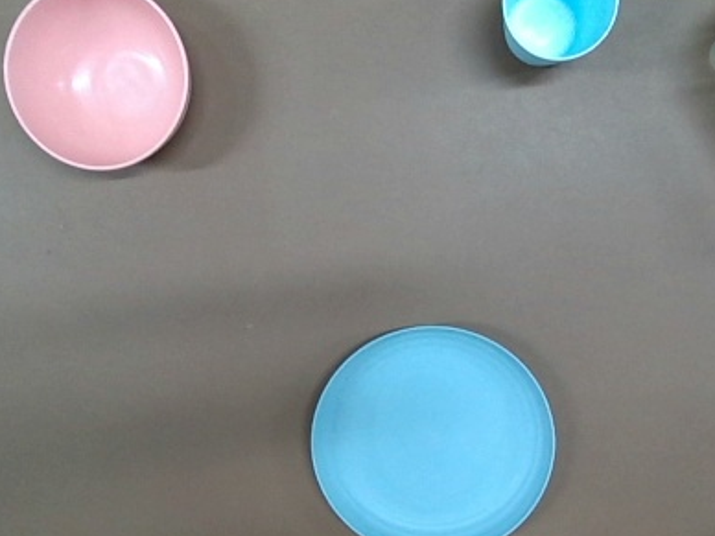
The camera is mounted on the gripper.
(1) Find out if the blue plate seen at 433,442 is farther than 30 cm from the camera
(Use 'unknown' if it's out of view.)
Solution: yep
